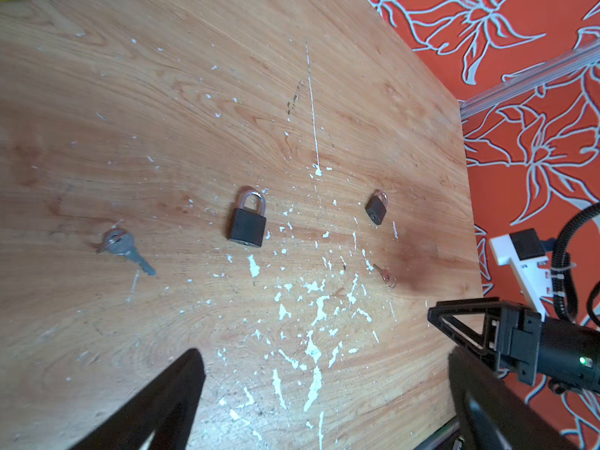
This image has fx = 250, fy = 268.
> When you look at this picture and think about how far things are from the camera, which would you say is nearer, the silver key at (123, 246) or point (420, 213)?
the silver key at (123, 246)
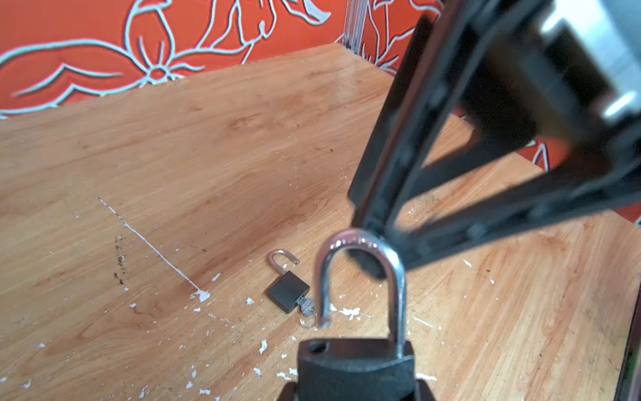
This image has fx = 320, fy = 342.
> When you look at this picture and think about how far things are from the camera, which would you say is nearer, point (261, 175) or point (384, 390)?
point (384, 390)
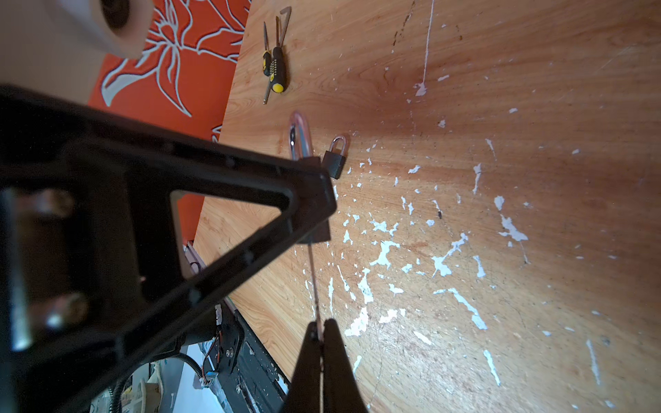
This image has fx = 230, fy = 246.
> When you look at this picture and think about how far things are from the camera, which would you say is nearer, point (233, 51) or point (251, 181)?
point (251, 181)
